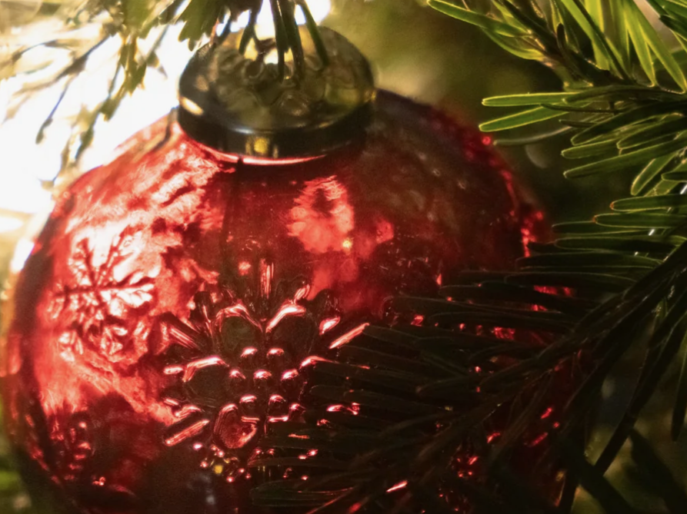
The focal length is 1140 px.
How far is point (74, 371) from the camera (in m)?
0.16
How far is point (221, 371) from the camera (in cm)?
15.3
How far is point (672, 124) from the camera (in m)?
0.14
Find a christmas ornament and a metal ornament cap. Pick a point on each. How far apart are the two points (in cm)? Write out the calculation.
Christmas ornament: pixel (234, 289), depth ~ 15.2 cm
Metal ornament cap: pixel (273, 101), depth ~ 15.6 cm
Gap across the image ~ 2.7 cm
Depth gap = 15.6 - 15.2 = 0.4 cm
Distance = sqrt(gap across the image**2 + depth gap**2) = sqrt(2.7**2 + 0.4**2) = 2.7 cm
